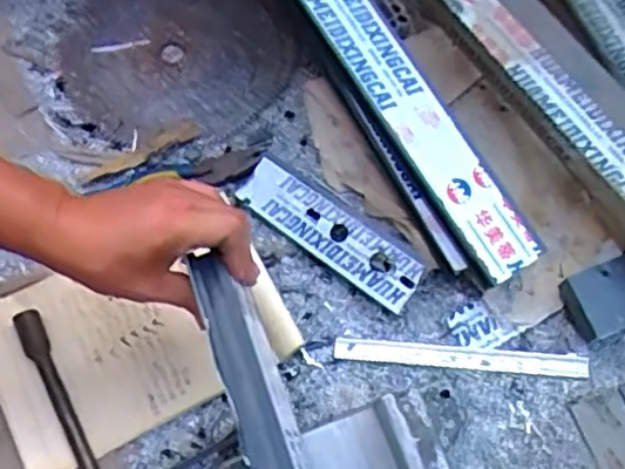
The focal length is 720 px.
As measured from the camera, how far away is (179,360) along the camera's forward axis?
26.54 inches

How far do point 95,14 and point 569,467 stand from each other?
2.337 feet

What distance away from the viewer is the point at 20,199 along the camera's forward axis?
513 mm

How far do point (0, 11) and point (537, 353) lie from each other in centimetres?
70.4

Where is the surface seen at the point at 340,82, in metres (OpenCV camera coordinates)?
(0.028, -0.150, 0.710)

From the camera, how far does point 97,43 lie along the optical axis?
0.842 m

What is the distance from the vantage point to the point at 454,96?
0.842m

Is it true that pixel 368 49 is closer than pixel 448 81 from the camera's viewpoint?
Yes

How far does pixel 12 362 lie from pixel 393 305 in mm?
358

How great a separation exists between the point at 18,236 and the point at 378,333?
338 mm

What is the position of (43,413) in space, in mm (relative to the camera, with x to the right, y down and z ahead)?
(-243, 162, 659)

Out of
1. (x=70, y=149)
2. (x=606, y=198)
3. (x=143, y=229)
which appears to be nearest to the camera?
(x=143, y=229)

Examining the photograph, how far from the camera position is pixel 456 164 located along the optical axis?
644mm

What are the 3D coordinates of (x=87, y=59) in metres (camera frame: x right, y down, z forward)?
(-0.257, -0.200, 0.830)

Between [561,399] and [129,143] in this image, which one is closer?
[561,399]

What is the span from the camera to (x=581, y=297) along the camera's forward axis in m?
0.655

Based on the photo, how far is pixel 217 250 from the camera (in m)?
0.541

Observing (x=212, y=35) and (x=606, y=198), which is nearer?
(x=606, y=198)

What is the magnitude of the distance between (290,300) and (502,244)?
0.695 feet

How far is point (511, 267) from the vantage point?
0.641 metres

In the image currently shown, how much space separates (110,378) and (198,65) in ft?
1.181

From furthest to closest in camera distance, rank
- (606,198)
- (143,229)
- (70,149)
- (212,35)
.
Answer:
(212,35) → (70,149) → (606,198) → (143,229)

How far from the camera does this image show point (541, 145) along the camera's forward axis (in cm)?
68.6
